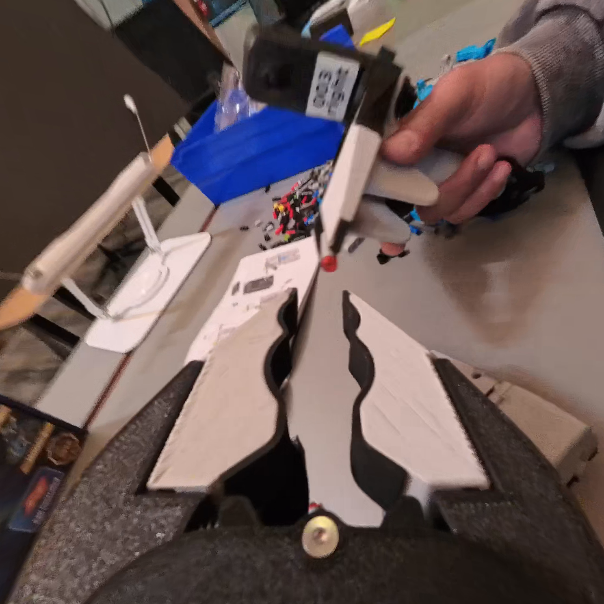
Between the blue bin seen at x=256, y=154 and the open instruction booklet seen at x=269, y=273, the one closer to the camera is the open instruction booklet.
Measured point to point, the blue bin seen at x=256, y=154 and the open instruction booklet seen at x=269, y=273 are 9 in apart.
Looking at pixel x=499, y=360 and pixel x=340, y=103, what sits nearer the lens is pixel x=499, y=360.
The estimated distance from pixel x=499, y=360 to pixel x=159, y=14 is 77 in.
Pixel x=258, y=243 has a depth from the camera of 18 in.
